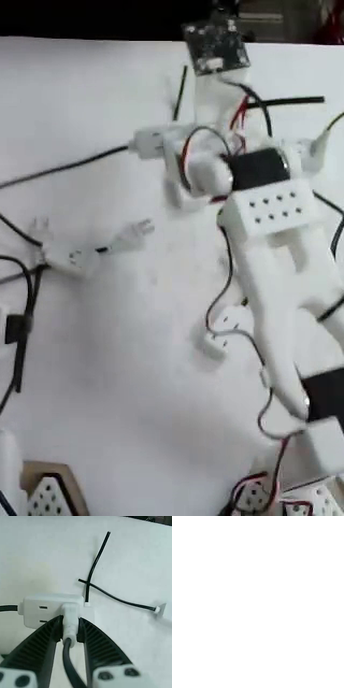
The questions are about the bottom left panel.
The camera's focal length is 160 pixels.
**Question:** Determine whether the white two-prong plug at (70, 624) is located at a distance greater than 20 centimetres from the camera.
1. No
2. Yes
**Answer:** 1

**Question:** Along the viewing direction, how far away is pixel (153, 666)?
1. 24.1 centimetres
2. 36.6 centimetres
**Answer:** 1

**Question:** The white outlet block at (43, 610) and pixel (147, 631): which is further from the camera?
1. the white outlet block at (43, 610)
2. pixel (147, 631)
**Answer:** 2

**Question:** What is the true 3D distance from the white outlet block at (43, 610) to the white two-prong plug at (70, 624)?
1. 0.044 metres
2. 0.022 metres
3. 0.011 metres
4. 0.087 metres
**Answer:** 1

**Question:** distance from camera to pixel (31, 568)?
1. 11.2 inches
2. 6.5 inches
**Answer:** 1

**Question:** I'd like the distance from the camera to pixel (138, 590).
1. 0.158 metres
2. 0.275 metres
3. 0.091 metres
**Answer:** 2

